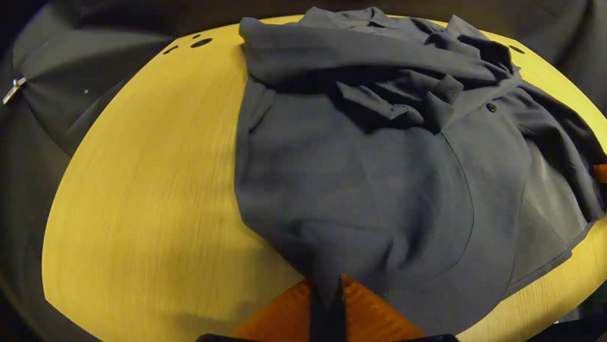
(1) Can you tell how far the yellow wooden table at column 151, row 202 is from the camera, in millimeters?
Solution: approx. 193 millimeters
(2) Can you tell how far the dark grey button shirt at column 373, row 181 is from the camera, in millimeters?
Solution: approx. 176 millimeters
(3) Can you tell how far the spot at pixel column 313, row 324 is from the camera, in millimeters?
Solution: approx. 85 millimeters
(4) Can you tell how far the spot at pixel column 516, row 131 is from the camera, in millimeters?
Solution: approx. 176 millimeters
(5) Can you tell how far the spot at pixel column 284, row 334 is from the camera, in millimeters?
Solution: approx. 75 millimeters
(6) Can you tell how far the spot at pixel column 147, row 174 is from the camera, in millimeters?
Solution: approx. 216 millimeters
